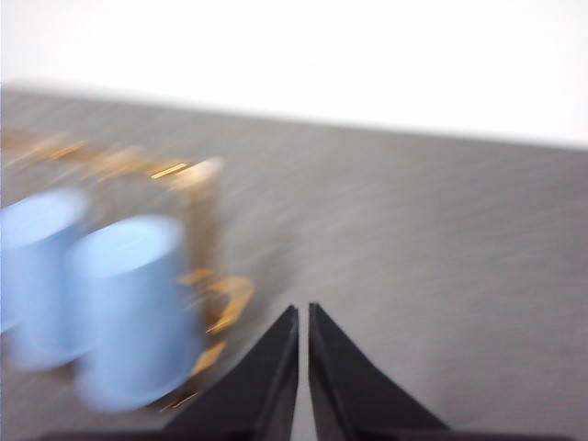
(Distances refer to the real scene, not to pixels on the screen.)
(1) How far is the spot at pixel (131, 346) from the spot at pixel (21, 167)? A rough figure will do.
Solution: 35 cm
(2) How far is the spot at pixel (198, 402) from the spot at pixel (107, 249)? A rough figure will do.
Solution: 15 cm
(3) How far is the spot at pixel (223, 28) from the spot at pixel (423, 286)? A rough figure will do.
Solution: 49 cm
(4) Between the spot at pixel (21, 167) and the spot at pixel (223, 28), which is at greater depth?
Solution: the spot at pixel (223, 28)
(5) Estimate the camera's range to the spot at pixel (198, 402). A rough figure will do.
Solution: 7 cm
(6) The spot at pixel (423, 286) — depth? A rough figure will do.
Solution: 32 cm
